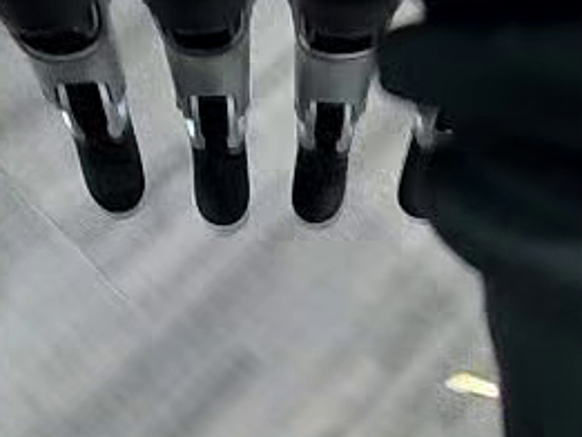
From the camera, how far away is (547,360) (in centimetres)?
6.0

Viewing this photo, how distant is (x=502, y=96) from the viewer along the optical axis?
0.056 metres

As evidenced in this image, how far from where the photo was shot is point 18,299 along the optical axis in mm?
596

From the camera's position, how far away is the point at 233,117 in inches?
7.37

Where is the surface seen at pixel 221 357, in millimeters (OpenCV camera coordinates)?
(-64, 130, 638)

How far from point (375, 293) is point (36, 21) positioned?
61.9 centimetres

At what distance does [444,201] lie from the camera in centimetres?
6.5

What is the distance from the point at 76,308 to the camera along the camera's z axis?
23.97 inches

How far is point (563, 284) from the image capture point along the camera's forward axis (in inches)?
2.18

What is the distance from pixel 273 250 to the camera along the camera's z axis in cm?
69.1

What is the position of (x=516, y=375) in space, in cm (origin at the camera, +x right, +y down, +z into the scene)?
(2.2, 1.5, 6.4)

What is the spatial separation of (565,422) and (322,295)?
637 millimetres

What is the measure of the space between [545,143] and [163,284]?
60.6 cm

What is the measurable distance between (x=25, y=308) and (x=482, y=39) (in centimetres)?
59.6

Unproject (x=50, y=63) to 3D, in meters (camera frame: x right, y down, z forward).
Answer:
(-0.046, -0.029, 0.145)

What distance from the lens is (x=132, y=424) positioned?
59.2 centimetres

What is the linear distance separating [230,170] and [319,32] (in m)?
0.078
